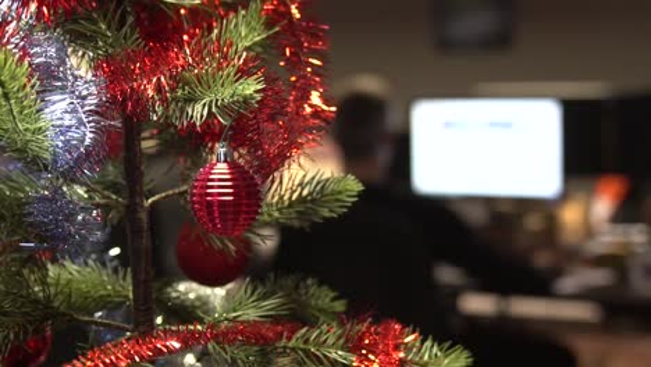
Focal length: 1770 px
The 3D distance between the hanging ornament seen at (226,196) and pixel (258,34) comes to 0.19 metres.
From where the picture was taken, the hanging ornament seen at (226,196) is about 1.63 metres away.
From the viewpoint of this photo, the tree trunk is 1.73 metres away.
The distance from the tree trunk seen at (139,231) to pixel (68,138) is 0.13 metres.
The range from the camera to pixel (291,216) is 1.78 metres.
